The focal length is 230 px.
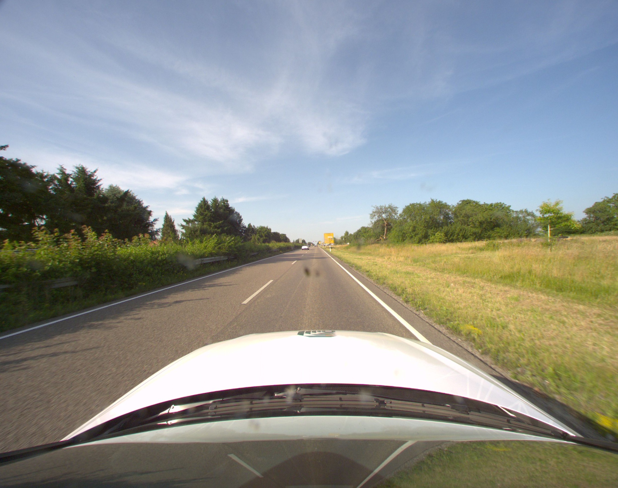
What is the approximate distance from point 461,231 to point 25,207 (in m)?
56.7

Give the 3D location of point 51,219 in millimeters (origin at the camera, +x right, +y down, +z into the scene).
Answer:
(-27067, -2332, 23871)

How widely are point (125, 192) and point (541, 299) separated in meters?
48.7

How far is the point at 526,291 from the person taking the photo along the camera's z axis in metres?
6.73

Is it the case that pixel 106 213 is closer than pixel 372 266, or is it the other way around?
pixel 372 266

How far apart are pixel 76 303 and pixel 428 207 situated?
47.8m

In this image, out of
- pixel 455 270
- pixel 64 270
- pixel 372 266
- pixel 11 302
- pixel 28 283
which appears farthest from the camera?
pixel 372 266

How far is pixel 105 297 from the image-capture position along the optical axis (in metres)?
6.63

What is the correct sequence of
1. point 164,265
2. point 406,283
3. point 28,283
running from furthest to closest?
point 164,265 → point 406,283 → point 28,283

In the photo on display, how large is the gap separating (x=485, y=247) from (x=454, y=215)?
88.1 ft

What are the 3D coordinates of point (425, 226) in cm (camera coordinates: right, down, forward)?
(1979, -278, 4084)

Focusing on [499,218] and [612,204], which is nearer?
[499,218]

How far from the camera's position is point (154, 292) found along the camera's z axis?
309 inches

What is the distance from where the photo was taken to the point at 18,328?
177 inches

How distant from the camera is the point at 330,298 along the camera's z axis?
6.45 meters

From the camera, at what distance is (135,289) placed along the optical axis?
771cm

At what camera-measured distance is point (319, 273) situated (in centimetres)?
1180

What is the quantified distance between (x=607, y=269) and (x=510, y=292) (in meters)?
3.37

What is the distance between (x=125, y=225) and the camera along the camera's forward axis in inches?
1257

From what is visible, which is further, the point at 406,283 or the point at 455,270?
the point at 455,270

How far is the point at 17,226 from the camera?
20785 millimetres

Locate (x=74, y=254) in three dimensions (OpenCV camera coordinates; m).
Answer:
(-7.18, 0.35, 6.95)

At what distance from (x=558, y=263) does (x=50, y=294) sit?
633 inches
